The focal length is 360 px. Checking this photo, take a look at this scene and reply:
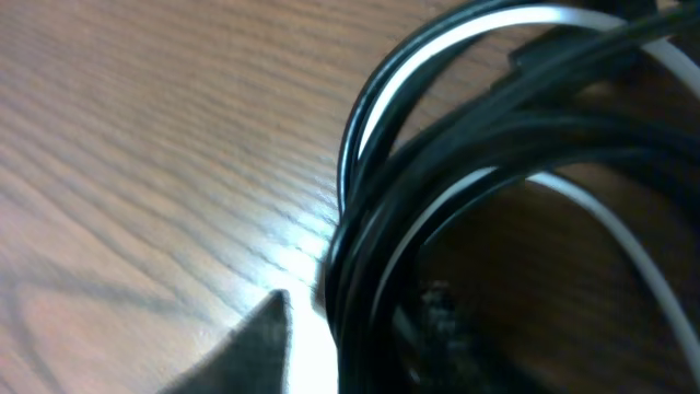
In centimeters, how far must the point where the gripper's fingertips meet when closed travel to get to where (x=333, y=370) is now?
2.3

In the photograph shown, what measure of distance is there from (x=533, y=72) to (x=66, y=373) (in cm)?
19.6

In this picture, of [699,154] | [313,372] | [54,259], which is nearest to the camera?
[699,154]

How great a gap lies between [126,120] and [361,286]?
104mm

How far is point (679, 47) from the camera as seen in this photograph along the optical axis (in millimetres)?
76

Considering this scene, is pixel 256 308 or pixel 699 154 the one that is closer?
pixel 699 154

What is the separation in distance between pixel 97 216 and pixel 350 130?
10.5 cm

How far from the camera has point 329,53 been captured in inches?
4.05

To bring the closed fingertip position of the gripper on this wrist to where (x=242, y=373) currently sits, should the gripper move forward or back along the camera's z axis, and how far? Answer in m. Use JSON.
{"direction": "back", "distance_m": 0.036}

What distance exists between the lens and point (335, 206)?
4.13 inches

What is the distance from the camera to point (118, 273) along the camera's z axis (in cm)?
13.2

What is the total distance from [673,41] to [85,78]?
17.7 centimetres

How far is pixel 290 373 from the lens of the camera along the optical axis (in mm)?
112

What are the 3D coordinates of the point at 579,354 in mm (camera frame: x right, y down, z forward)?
(58, 40, 88)

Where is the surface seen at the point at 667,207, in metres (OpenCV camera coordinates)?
(0.074, 0.003, 0.081)

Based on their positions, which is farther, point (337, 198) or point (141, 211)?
point (141, 211)

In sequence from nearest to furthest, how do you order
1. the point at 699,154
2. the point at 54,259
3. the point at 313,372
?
the point at 699,154, the point at 313,372, the point at 54,259

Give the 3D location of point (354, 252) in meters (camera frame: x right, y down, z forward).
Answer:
(0.002, 0.014, 0.090)

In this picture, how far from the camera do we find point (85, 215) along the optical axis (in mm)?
135

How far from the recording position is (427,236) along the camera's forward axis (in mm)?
90

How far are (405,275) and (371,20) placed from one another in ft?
0.23

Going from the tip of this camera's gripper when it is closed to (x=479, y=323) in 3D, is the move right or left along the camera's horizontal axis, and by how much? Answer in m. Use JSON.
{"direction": "right", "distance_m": 0.036}

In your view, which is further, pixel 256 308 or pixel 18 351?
pixel 18 351

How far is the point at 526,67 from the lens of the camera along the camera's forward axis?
8.3 centimetres

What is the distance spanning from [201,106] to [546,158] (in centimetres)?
10.2

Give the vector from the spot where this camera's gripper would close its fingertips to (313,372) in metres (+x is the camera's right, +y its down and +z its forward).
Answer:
(-0.010, 0.020, 0.015)

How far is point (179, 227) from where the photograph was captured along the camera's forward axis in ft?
0.40
